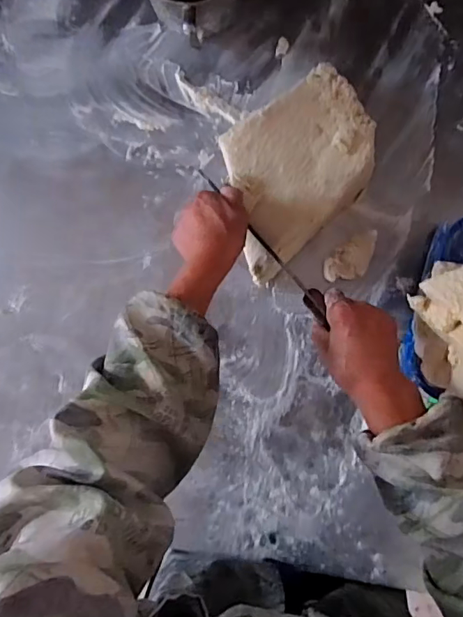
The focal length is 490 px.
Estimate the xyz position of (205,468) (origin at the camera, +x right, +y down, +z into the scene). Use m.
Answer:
(-0.034, 0.223, 0.699)

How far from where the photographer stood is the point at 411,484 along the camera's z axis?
405 mm

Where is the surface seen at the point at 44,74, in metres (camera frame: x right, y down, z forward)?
(-0.279, -0.356, 0.738)

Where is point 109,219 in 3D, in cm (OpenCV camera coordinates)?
(-17.4, -13.1, 70.9)

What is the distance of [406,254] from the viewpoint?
683 millimetres

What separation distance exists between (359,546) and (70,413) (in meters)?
0.491

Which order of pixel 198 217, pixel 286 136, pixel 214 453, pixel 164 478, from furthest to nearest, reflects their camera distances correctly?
pixel 214 453, pixel 286 136, pixel 198 217, pixel 164 478

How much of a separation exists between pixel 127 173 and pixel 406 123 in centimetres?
41.9

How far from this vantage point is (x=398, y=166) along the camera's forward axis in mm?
693

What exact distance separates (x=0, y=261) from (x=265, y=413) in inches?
17.32

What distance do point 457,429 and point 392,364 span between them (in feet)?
0.265

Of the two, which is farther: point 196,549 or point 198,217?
point 196,549

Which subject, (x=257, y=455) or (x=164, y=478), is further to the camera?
(x=257, y=455)

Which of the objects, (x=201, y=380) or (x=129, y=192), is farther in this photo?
(x=129, y=192)

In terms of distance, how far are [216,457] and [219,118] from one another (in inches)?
19.26

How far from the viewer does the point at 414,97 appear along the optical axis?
687mm

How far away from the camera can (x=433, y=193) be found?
2.210ft

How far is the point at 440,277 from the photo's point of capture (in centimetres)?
44.3

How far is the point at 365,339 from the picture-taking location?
0.460 m

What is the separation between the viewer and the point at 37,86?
28.95 inches

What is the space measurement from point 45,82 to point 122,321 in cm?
48.8

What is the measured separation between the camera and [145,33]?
2.375 ft

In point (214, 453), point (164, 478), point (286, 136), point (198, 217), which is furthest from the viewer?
point (214, 453)
